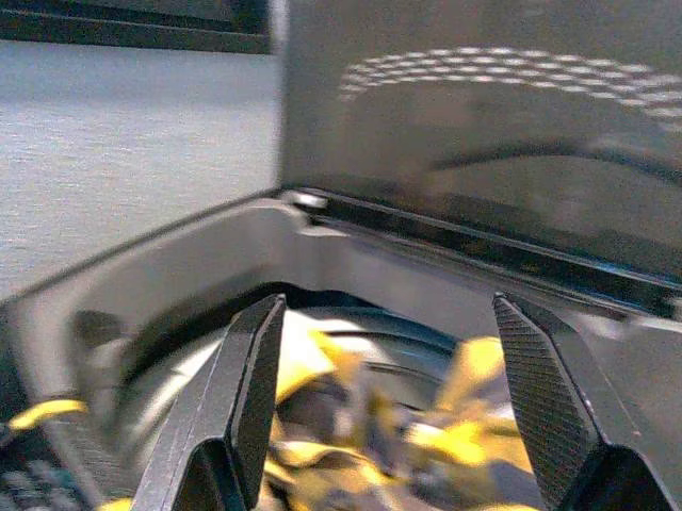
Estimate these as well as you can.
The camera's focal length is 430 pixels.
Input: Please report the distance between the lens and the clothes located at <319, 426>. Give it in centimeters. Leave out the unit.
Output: 27.9
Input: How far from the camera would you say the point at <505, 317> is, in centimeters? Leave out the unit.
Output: 10.5
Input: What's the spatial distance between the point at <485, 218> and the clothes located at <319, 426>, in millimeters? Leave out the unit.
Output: 211
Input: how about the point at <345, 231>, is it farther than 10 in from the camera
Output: Yep.
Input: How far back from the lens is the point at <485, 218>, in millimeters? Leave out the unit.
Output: 358
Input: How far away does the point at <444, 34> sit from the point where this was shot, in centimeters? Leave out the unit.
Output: 32.8
